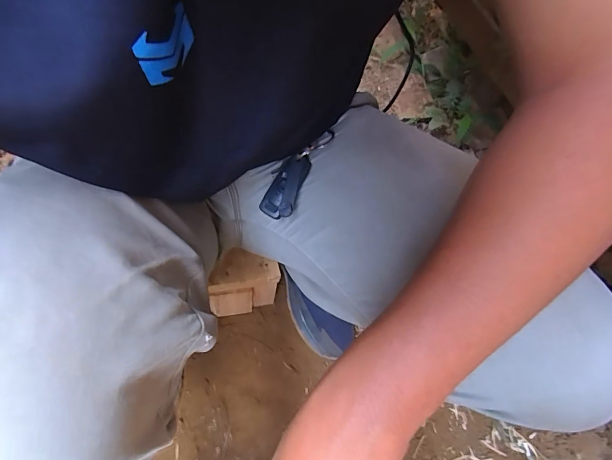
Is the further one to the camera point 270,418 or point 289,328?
point 289,328

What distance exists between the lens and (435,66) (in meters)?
1.07

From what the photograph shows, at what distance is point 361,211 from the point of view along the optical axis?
36.4 centimetres

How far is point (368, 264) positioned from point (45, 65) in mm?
280

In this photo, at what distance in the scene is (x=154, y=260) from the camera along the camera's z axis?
0.864ft

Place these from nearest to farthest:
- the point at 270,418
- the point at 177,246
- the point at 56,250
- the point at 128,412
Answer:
the point at 128,412 < the point at 56,250 < the point at 177,246 < the point at 270,418

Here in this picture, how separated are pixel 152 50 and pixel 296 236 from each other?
244mm

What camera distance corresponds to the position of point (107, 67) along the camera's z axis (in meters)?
0.18

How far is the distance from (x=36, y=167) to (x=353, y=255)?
27.6 centimetres

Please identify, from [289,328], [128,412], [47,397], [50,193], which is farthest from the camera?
[289,328]

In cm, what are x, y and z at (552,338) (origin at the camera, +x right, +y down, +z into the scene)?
(17.3, 7.7, 27.6)

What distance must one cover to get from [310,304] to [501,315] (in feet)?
1.49

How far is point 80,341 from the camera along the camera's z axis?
0.18m

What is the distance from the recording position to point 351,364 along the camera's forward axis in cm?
21.2

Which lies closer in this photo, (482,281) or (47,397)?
(47,397)

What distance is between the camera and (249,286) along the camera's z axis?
0.55 m

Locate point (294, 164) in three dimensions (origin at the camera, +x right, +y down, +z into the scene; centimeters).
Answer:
(-1.3, -6.9, 39.1)

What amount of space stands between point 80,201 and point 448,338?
253 mm

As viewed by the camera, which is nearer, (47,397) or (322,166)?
(47,397)

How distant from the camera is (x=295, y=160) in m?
0.39

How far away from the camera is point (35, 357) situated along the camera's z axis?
171mm

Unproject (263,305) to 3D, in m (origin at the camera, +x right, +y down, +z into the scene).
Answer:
(-0.077, 0.135, 0.658)

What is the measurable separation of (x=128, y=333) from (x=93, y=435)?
53mm
